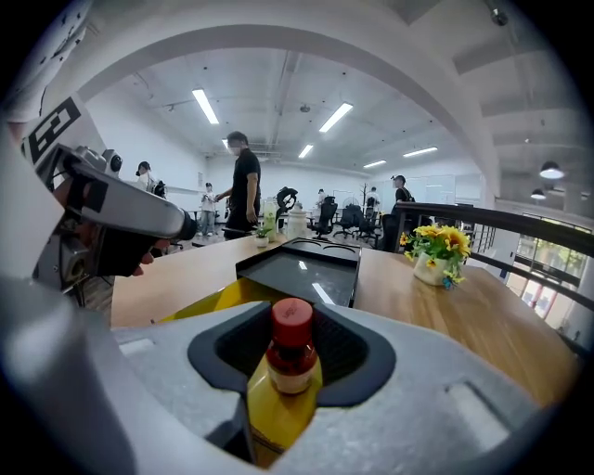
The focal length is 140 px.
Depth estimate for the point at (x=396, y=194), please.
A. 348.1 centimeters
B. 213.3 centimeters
B
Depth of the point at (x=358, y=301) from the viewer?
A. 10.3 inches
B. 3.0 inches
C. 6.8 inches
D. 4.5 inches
A
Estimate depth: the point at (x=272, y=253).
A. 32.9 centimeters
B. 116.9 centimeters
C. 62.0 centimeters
A
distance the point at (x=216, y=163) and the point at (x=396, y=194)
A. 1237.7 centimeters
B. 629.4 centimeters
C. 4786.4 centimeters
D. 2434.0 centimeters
B
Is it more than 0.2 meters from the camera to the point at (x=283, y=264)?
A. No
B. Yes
B
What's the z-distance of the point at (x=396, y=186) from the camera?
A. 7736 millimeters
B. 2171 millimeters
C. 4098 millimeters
B
